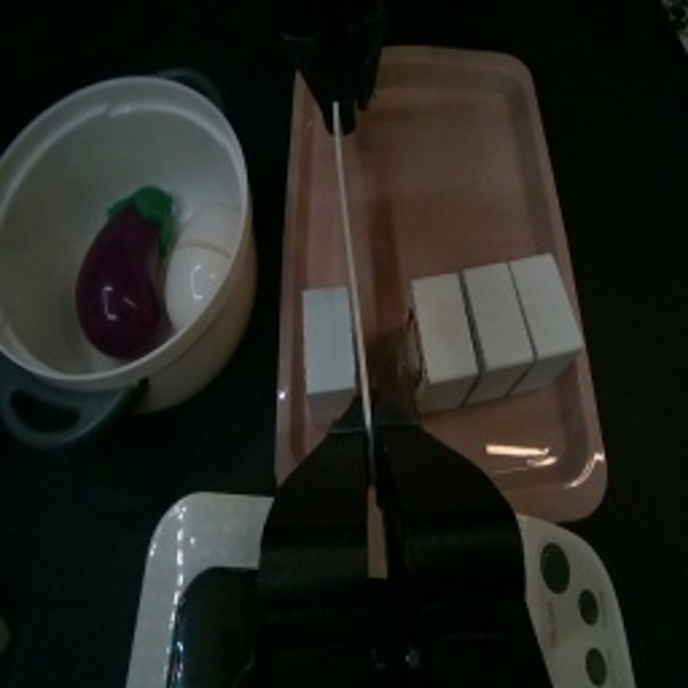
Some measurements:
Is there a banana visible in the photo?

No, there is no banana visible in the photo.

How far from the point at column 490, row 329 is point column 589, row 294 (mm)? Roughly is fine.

~88mm

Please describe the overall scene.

The scene is dimly lit and shows a dark surface with a round two-tone container on the left, holding toy food, and a pinkish tray on the right with several pale rectangular blocks. A black gripper extends over the tray, and part of a white device with dark round buttons is visible at the bottom.

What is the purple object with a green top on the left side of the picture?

A toy eggplant.

